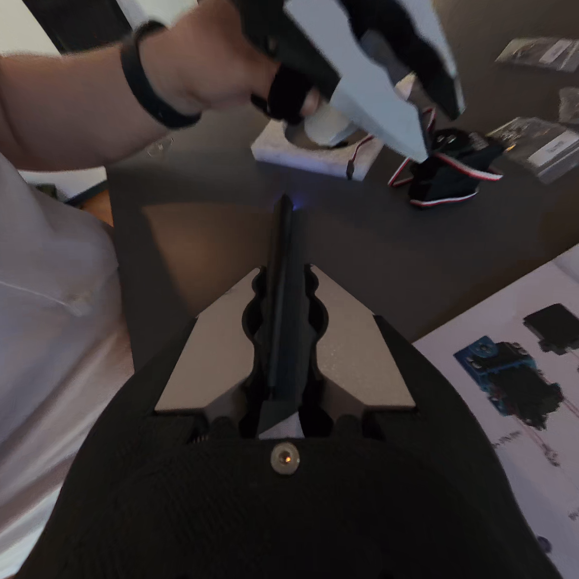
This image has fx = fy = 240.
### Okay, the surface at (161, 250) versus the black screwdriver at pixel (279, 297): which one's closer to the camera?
black screwdriver at pixel (279, 297)

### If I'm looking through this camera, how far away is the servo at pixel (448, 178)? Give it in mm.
158

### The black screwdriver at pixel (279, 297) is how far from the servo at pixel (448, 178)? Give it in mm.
134

